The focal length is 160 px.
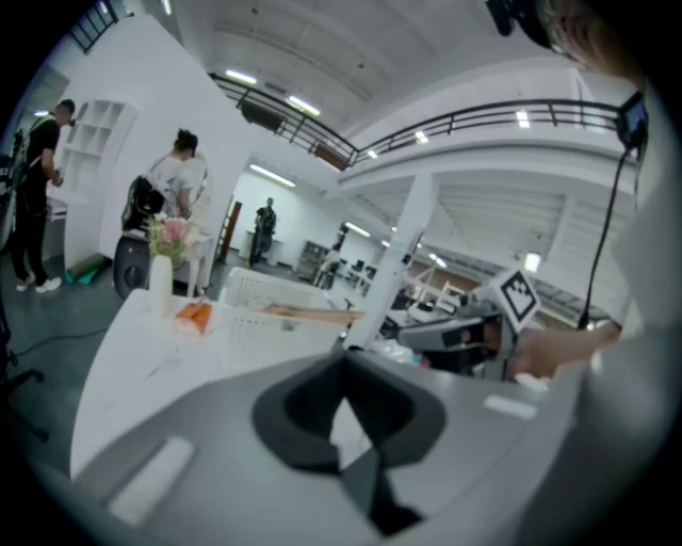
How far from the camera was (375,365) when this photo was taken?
0.084 meters

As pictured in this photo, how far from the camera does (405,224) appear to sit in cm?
166.2

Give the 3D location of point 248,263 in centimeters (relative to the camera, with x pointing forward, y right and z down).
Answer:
(336.3, -215.2, -23.4)

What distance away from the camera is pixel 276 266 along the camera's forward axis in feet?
13.544

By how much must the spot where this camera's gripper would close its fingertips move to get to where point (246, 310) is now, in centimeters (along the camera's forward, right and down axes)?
(19.9, -21.4, 2.5)

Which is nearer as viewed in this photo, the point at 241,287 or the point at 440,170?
the point at 241,287

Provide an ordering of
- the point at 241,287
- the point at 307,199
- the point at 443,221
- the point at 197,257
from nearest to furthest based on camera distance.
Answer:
the point at 241,287
the point at 197,257
the point at 443,221
the point at 307,199

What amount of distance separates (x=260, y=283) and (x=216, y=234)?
5.579 ft

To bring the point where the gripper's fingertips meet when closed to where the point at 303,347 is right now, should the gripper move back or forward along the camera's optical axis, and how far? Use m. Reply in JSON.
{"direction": "forward", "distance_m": 0.305}

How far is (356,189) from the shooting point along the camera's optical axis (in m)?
3.022

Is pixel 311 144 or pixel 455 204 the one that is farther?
pixel 311 144

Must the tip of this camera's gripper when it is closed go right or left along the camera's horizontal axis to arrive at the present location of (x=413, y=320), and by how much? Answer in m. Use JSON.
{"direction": "right", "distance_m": 0.689}

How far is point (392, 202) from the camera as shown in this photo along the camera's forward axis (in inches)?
135.28

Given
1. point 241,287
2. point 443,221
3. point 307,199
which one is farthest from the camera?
point 307,199

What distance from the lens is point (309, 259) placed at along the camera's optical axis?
14.524 feet

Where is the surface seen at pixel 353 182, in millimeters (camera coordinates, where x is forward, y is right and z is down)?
(2986, 208, -1847)

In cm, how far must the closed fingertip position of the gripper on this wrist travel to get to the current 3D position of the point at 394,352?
197.9

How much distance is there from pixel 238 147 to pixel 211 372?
224.2cm

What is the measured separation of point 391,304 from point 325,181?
3178 mm

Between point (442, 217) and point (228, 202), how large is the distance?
11.336 feet

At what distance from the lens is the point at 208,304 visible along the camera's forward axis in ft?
1.586

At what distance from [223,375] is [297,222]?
4.295 m

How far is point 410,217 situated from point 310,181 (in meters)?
2.971

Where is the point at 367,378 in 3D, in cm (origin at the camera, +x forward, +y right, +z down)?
(8.0, 1.3, 5.8)

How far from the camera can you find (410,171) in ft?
5.694

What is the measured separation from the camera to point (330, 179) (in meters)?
3.479
